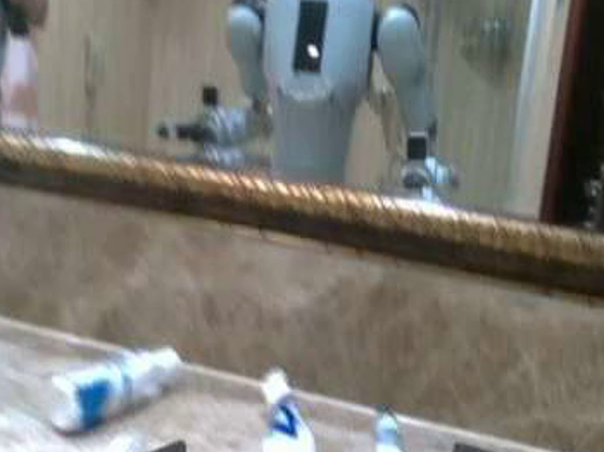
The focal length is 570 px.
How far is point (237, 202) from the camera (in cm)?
61.5
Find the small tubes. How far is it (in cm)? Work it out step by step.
Location: (289, 439)
Endpoints: (263, 438), (314, 438)
Apparent size = 314 − 263 = 51 px
True size ≈ 4.8 cm
Depth = focal length × true size ÷ apparent size = 570 × 4.8 ÷ 51 = 53.6 cm
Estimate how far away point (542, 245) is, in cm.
55.2
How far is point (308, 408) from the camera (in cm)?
60.6
